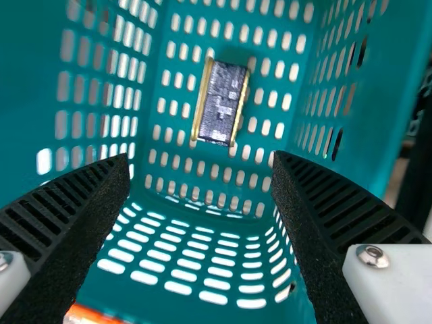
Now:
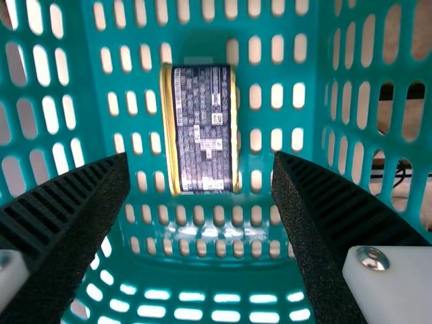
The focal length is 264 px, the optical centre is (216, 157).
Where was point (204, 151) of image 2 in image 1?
[219, 113]
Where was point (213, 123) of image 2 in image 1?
[229, 97]
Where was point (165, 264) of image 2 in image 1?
[165, 201]
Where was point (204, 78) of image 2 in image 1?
[231, 70]
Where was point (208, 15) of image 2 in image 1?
[243, 39]
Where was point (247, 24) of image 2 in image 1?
[264, 50]
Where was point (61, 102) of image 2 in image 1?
[139, 63]
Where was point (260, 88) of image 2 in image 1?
[263, 91]
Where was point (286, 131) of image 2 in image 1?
[273, 123]
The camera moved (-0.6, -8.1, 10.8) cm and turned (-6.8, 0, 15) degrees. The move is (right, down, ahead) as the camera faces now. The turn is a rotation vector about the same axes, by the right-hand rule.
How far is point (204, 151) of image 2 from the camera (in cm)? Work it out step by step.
Match in image 1: (219, 113)
Lens distortion: small
With the camera's turn undone = (219, 113) rotated by (6.8, 0, -15) degrees = (203, 81)
Parallax in y = 81 - 151 = -70 px
Pixels from centre = 81 - 157 = -76 px
Depth = (focal length · move down - pixels from centre · move ahead) / parallax = (264 · (-8.1) - (-76) · 10.8) / (-70) = (-2138.4 - (-820.8)) / (-70) = -1317.6 / (-70) = 18.8 cm
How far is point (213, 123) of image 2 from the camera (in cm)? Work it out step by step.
Match in image 1: (229, 97)
Lens distortion: small
With the camera's turn undone = (229, 97) rotated by (6.8, 0, -15) degrees = (209, 62)
Parallax in y = 62 - 123 = -61 px
Pixels from centre = 62 - 157 = -95 px
Depth = (focal length · move down - pixels from centre · move ahead) / parallax = (264 · (-8.1) - (-95) · 10.8) / (-61) = (-2138.4 - (-1026)) / (-61) = -1112.4 / (-61) = 18.2 cm
